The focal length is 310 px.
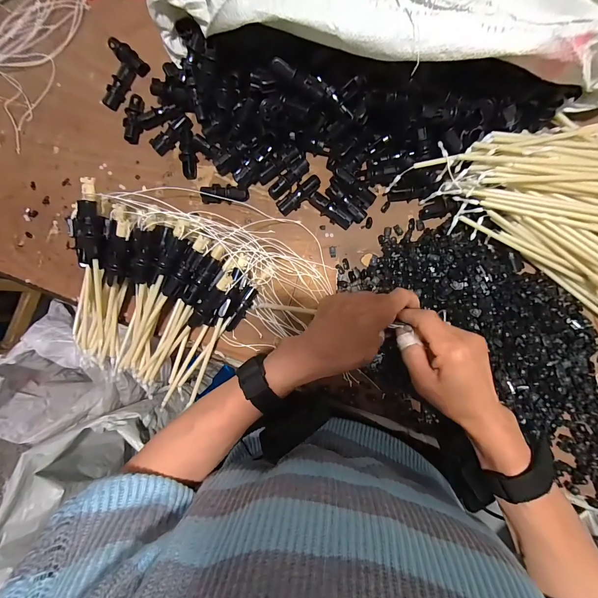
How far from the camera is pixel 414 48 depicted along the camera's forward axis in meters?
0.287

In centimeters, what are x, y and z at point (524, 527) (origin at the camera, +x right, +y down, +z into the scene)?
(19.6, 19.9, 26.7)

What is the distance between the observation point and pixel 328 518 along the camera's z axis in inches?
8.06

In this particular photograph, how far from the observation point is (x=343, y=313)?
291 mm

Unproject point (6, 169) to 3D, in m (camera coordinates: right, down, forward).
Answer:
(-0.448, -0.198, 0.471)

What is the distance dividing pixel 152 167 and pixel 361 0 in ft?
1.101

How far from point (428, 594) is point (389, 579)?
0.073 feet

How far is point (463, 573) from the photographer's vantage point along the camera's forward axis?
191 millimetres

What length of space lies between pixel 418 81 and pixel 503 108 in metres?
0.103

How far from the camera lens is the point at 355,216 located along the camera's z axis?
0.410 m

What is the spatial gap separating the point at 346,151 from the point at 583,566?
0.465 m

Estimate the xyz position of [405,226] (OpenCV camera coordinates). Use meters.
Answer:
(0.145, -0.099, 0.420)

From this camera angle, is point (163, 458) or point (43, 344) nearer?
point (163, 458)

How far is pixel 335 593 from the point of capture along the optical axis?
6.42 inches

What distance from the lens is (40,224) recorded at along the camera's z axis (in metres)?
0.469

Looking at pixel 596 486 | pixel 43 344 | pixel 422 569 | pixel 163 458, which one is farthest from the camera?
pixel 43 344

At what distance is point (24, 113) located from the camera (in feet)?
1.574

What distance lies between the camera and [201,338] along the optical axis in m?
0.419

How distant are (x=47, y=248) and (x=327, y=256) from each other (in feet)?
1.382

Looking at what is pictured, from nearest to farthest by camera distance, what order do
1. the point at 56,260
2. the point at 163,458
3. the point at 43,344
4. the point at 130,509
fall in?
the point at 130,509 < the point at 163,458 < the point at 56,260 < the point at 43,344

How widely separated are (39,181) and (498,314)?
0.673m

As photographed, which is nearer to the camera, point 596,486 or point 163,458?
point 163,458

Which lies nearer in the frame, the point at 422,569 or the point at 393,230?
the point at 422,569
